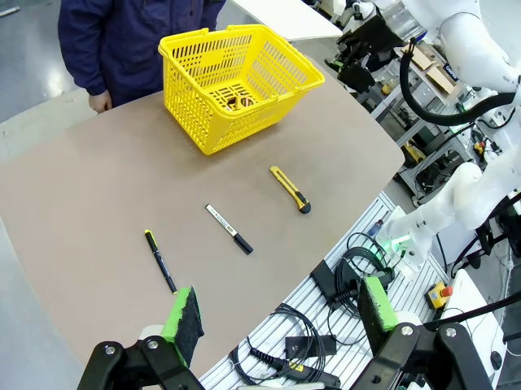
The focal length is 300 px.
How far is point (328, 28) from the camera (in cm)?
146.1
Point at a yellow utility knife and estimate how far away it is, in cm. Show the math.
Position in the image: (291, 189)
Endpoints: (273, 166), (308, 212)
Apparent span = sqrt((308 - 273)**2 + (212 - 166)**2) = 58 px
Physical span ~ 14.5 cm
Depth = focal length * physical span / apparent span = 300 * 14.5 / 58 = 75.0 cm
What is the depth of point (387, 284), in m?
0.856
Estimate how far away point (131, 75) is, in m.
0.744
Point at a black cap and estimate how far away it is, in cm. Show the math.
Position in the image: (243, 244)
Endpoints: (234, 235), (251, 252)
Apparent span = sqrt((251 - 234)**2 + (252 - 235)**2) = 24 px
Physical span ~ 4.9 cm
Depth = focal length * physical span / apparent span = 300 * 4.9 / 24 = 61.2 cm
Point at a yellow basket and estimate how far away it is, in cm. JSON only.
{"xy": [200, 131], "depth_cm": 62.0}
